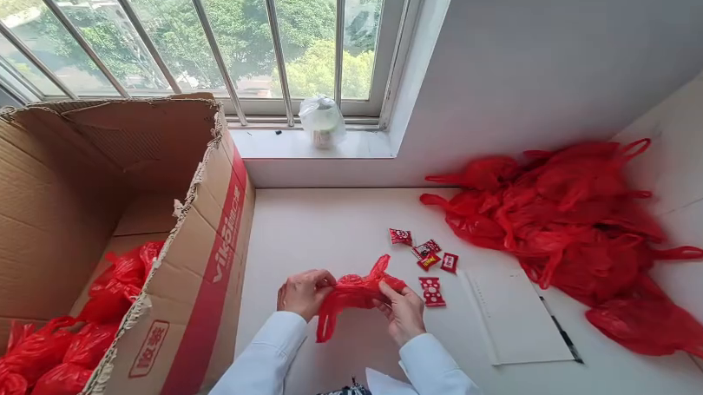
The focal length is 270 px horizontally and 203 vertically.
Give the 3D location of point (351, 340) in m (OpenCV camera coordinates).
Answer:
(-0.001, 0.425, 0.660)

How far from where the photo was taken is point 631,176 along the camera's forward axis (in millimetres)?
609

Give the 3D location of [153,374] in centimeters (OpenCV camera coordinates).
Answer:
(-19.5, 23.0, 28.8)

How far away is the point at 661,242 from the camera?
2.120 ft

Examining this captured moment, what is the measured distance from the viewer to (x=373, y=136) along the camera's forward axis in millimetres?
748

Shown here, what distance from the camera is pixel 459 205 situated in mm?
707

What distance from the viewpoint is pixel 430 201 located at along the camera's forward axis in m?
0.782

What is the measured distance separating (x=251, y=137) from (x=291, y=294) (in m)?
0.541

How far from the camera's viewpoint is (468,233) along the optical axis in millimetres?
700

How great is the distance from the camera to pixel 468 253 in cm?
70.0

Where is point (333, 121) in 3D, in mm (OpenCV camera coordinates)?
(-43, -237, 623)

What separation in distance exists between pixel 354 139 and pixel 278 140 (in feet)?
0.682

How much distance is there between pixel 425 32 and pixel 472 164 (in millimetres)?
410

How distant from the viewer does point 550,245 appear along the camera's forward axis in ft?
2.171

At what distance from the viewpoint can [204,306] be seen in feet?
1.298
